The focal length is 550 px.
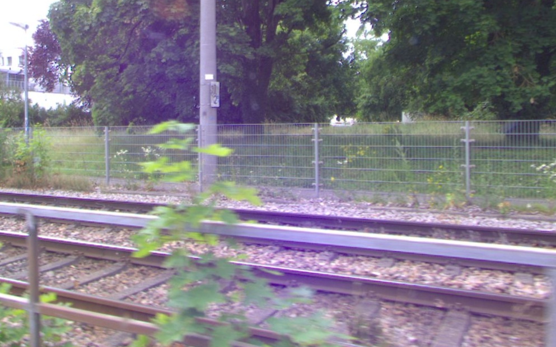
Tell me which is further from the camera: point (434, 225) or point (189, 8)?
point (189, 8)

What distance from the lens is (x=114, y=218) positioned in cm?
791

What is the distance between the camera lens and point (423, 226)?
7.66 m

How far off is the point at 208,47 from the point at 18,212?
21.4 ft

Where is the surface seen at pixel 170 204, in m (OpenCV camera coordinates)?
(-2.05, 0.57, 10.34)

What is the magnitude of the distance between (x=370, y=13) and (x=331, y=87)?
35287 mm

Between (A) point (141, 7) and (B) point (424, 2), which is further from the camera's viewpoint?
(A) point (141, 7)

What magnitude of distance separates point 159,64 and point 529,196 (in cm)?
964

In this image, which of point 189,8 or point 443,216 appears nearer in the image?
point 443,216

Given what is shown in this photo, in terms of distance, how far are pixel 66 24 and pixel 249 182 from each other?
7.13 m

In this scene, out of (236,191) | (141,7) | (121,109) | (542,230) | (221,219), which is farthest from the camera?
(121,109)

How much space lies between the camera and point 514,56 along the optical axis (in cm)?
1325

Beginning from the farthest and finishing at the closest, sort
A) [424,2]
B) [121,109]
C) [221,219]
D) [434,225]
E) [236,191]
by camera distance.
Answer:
[121,109] > [424,2] > [236,191] > [221,219] > [434,225]

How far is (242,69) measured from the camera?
990 inches

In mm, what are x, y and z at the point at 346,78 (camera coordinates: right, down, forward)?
(5913, -8097, 48964)

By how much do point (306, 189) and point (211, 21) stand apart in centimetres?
467

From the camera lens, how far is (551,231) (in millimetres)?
8015

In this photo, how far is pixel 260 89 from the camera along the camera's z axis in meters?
20.6

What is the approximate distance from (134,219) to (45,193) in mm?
5041

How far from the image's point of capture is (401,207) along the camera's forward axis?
9.71 m

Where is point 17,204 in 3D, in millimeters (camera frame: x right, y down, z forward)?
(-5135, 605, 10394)

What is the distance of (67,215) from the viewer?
828 centimetres

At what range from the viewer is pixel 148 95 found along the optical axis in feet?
61.4
